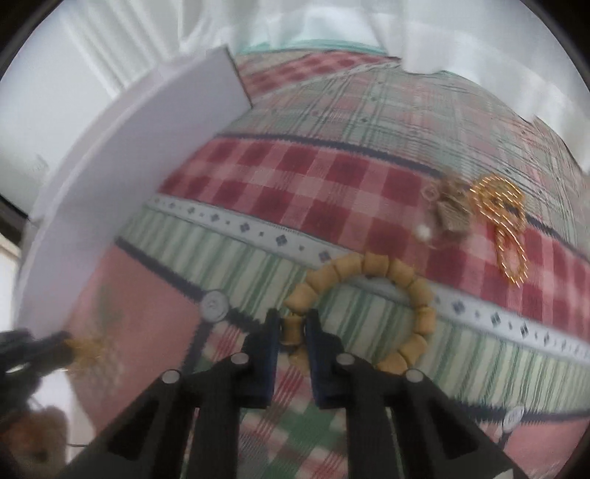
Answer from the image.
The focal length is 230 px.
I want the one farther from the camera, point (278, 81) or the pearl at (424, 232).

point (278, 81)

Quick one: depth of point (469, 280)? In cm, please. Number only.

11.7

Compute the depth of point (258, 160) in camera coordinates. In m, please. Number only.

0.201

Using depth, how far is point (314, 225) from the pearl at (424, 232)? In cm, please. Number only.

7.8

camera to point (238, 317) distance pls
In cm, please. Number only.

14.9

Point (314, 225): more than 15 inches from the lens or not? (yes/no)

No

